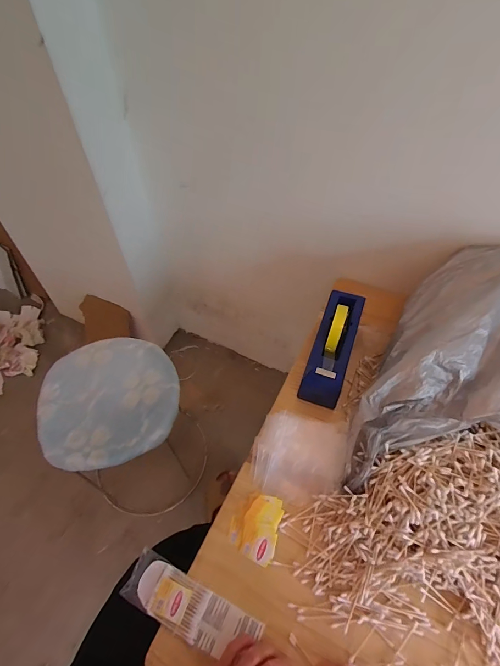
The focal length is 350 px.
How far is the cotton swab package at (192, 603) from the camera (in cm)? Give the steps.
Edges: (138, 557), (260, 638)
Physical size ≈ 19.5 cm
Apparent size = √((260 − 138)² + (638 − 557)²) = 146 px
Depth = focal length × physical size ÷ apparent size = 350 × 19.5 ÷ 146 = 46.7 cm
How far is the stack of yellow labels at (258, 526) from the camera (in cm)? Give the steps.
Edges: (273, 496), (256, 564)
Physical size ≈ 10.4 cm
Apparent size = √((273 − 256)² + (564 − 496)²) = 70 px
Depth = focal length × physical size ÷ apparent size = 350 × 10.4 ÷ 70 = 52.0 cm
